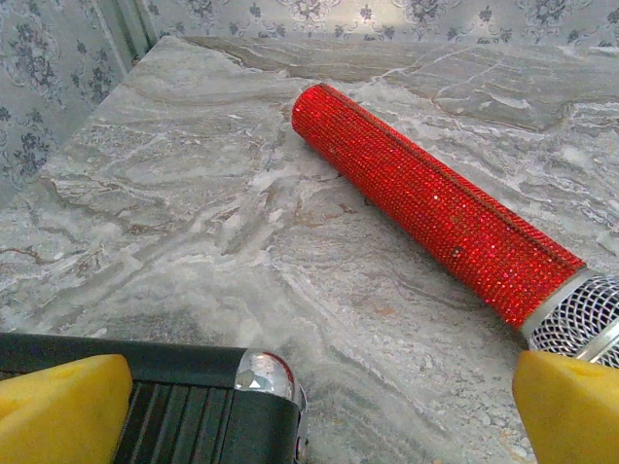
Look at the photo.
the spot at pixel (87, 279) depth estimate ... 208 mm
the spot at pixel (348, 199) distance from viewpoint ... 235 mm
the spot at pixel (80, 156) or the spot at pixel (207, 15) farther away ... The spot at pixel (207, 15)
